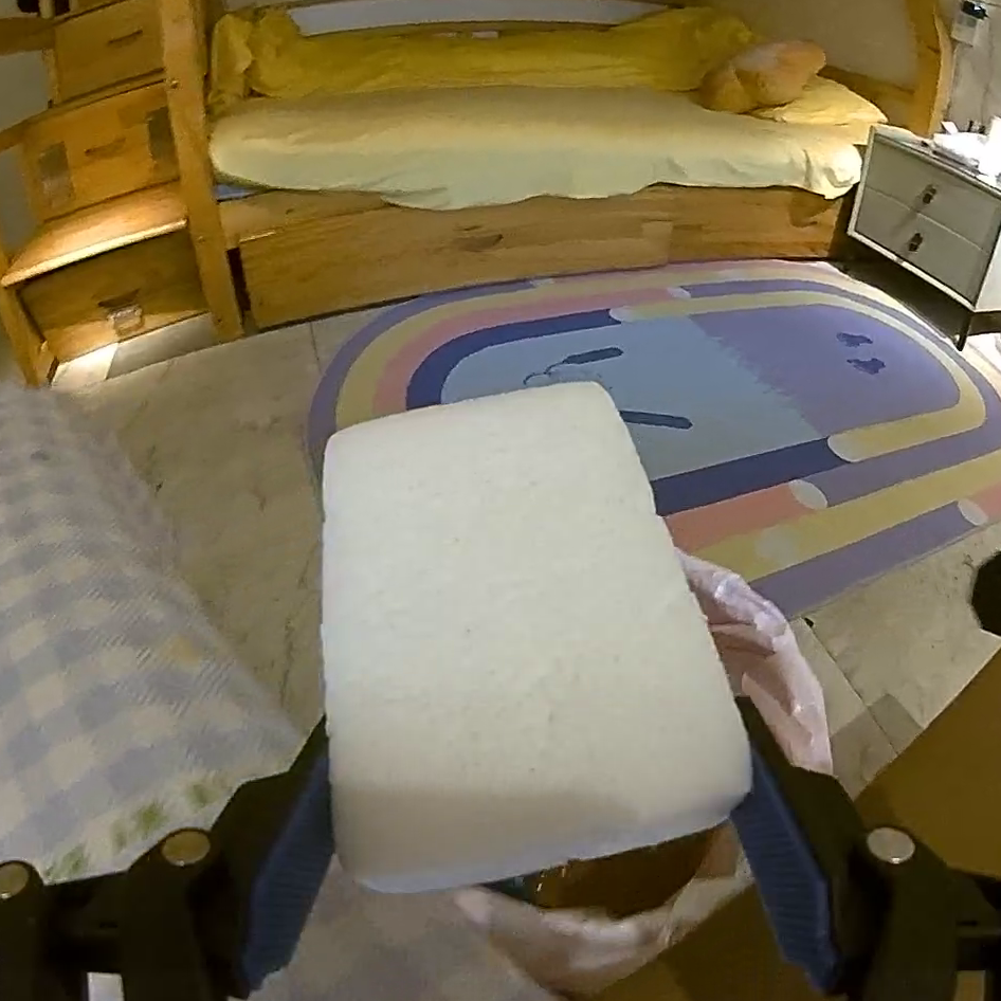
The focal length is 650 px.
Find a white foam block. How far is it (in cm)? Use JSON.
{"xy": [508, 629], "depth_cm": 11.2}
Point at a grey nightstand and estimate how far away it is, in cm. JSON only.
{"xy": [931, 215], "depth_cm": 119.0}
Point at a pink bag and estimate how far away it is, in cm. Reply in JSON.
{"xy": [762, 650], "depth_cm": 38.2}
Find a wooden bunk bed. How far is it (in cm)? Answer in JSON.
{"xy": [519, 141], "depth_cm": 107.1}
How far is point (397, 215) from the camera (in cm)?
108.6
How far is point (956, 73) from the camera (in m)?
1.174
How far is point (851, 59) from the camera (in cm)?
147.4
